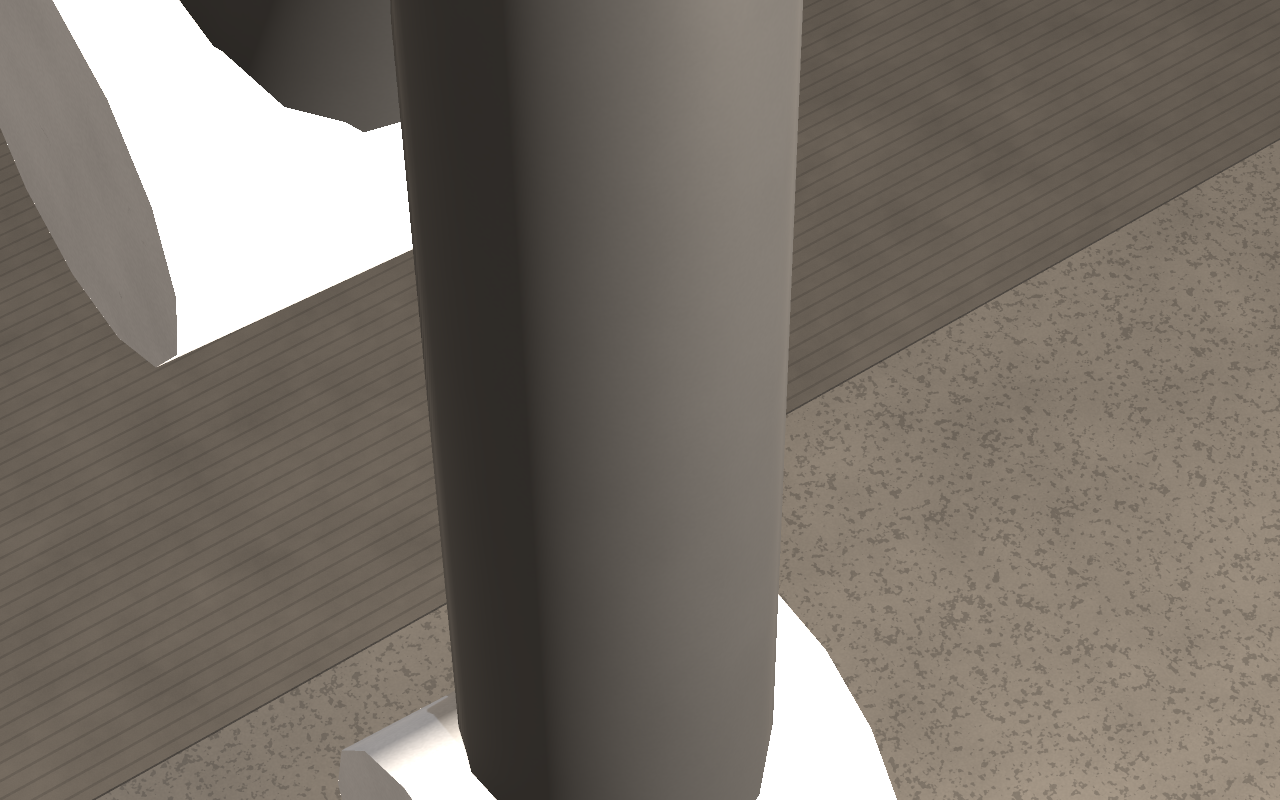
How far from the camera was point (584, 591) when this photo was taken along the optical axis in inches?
20.68

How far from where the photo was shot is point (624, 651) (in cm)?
53.9

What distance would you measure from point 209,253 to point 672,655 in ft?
0.39

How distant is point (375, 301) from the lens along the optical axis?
2.14 metres

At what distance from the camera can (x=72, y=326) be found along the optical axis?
6.956 ft

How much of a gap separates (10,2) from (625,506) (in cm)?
13.6

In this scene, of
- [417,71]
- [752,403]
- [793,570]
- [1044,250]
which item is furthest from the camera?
[1044,250]

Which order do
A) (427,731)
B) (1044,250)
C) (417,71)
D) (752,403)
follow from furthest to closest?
(1044,250) → (427,731) → (752,403) → (417,71)

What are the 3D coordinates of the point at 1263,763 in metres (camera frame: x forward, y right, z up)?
(0.868, 0.183, -0.107)

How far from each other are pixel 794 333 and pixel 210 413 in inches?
16.49

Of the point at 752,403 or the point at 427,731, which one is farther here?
the point at 427,731

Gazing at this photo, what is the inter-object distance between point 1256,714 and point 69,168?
1.569 ft

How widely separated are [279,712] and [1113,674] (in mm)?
250

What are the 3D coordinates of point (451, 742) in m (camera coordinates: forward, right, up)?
(0.606, -0.039, -0.070)

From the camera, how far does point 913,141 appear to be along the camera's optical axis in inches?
88.39

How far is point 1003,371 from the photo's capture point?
96.7 cm

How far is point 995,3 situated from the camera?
2347 mm

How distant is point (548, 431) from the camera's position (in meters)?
0.49

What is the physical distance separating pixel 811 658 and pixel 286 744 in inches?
11.59

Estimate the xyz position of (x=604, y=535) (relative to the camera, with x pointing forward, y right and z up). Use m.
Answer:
(0.514, -0.006, -0.024)

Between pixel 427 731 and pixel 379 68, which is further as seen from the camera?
pixel 427 731

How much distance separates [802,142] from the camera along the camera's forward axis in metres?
2.24
